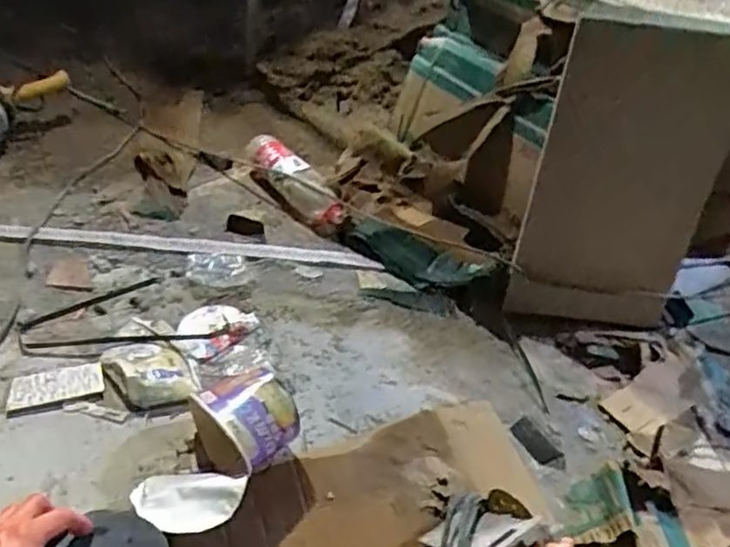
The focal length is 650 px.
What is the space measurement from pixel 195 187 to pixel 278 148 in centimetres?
21.3

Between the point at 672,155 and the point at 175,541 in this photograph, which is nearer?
the point at 175,541

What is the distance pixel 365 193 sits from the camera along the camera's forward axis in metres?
1.531

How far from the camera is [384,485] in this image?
3.084 ft

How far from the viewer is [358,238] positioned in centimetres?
140.3

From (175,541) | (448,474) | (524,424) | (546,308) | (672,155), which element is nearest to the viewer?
(175,541)

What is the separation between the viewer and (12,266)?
1185 mm

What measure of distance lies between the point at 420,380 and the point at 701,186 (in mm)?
606

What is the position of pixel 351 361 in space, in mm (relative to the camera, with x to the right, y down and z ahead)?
(-25, 150, 1118)

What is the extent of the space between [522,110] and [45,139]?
3.690ft

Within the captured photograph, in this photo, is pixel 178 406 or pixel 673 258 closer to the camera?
pixel 178 406

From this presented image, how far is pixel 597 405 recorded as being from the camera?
112.1 centimetres

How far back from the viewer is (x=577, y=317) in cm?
129.3

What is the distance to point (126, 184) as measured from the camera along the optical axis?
139.9cm

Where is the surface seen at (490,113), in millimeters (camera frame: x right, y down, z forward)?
(254, -328, 1360)

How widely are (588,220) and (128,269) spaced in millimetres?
860

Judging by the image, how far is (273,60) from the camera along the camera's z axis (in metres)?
1.932

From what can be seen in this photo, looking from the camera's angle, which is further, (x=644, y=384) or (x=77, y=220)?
(x=77, y=220)

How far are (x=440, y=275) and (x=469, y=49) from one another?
0.567m

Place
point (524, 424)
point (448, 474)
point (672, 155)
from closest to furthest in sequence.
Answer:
point (448, 474) < point (524, 424) < point (672, 155)

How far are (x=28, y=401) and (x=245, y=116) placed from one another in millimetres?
937

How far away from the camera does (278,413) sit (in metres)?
0.893

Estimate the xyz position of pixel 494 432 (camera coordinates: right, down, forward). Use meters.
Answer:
(0.200, 0.248, 1.034)
